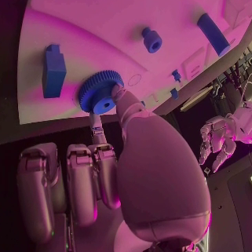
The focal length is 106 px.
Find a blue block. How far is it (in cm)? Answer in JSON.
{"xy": [53, 72], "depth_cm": 5.3}
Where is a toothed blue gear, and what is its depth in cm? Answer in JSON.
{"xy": [100, 92], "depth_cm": 11.5}
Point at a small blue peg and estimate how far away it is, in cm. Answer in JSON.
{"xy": [151, 39], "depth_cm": 6.7}
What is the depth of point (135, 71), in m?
0.14
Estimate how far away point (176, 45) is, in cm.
10.8
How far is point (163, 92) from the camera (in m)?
0.27
